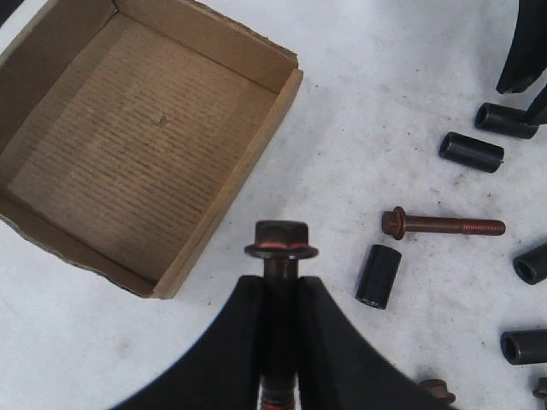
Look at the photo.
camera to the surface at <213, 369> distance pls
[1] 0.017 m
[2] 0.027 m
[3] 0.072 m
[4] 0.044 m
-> [3]
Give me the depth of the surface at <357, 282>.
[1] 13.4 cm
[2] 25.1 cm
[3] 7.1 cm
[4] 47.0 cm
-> [2]
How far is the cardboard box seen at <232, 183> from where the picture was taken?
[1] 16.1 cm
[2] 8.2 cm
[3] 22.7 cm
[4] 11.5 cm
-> [3]
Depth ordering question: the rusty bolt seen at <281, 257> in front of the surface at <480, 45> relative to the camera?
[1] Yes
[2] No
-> [1]
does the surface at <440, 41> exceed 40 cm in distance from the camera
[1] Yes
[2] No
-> [2]
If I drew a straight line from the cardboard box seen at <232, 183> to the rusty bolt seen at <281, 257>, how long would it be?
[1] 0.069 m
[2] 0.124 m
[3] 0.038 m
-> [2]
